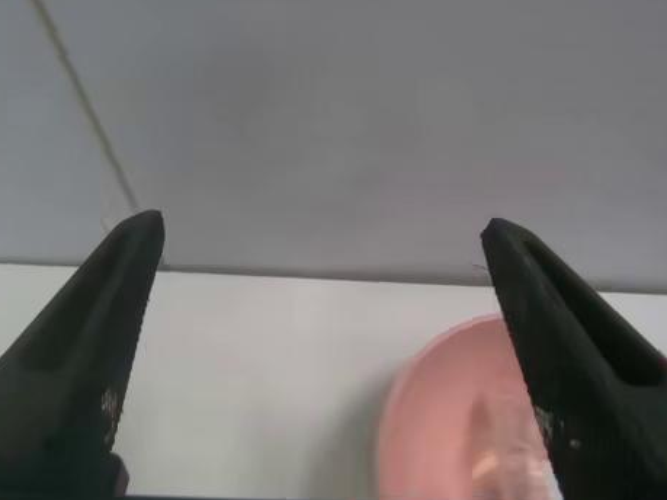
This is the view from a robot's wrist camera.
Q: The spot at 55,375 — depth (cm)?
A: 7.2 cm
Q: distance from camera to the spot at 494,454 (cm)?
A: 24.8 cm
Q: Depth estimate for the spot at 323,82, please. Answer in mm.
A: 209 mm
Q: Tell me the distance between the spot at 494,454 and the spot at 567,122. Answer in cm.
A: 16.5 cm
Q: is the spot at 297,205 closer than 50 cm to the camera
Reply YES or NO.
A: YES
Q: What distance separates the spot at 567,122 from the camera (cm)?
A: 22.6 cm
